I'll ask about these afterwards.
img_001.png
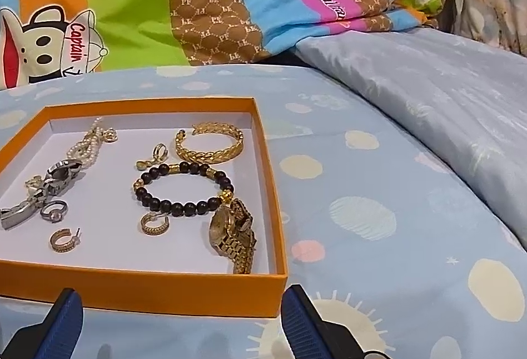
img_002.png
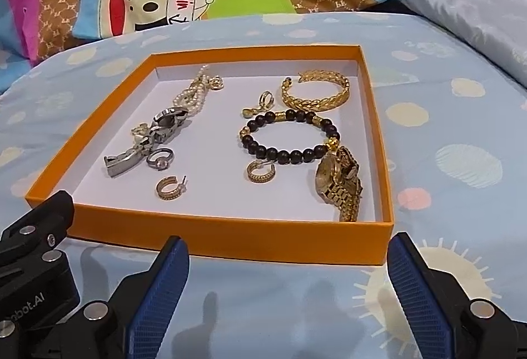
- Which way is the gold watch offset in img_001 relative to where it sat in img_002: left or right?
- Left.
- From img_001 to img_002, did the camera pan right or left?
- Left.
